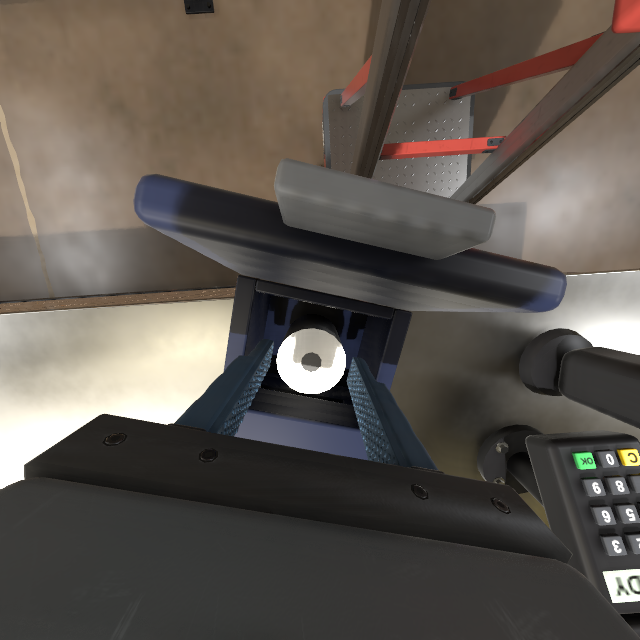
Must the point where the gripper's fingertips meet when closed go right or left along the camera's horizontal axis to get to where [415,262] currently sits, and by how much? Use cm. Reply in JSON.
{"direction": "right", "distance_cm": 3.7}

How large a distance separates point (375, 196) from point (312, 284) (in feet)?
0.292

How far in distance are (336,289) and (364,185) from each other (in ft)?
0.290

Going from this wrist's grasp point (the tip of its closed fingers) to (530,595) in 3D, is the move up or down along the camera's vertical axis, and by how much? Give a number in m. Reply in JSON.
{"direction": "down", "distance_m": 0.018}

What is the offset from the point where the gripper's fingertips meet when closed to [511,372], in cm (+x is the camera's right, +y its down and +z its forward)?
(25.2, 3.1, 9.6)

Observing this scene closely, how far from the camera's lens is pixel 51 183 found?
102.2 centimetres

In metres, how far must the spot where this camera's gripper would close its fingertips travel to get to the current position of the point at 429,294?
0.135

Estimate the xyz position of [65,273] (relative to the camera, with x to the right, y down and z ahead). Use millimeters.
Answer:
(-1188, -217, 1098)

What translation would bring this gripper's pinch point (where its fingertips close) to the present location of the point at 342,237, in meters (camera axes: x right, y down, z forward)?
(0.014, -0.060, -0.136)

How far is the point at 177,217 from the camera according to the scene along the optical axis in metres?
0.068

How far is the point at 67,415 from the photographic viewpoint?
0.986ft

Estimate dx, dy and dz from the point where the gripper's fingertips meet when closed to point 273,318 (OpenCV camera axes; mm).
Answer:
(-45, -38, 61)

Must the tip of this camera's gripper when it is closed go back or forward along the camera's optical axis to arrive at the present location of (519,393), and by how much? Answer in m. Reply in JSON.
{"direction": "forward", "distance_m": 0.102}

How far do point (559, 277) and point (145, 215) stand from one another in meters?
0.128

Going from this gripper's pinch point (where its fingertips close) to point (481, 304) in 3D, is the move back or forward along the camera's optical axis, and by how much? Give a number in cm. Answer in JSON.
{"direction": "back", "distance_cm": 11.9}

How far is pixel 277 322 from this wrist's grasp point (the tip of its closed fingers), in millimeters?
81

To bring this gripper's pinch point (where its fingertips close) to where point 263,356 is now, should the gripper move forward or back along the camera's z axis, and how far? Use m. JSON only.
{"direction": "back", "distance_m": 0.043}

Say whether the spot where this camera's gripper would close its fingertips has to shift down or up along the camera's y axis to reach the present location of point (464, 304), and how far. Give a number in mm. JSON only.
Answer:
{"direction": "up", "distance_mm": 42}

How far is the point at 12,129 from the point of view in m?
0.980

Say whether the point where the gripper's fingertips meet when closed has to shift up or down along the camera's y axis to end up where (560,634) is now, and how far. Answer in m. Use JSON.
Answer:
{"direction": "down", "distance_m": 0.019}
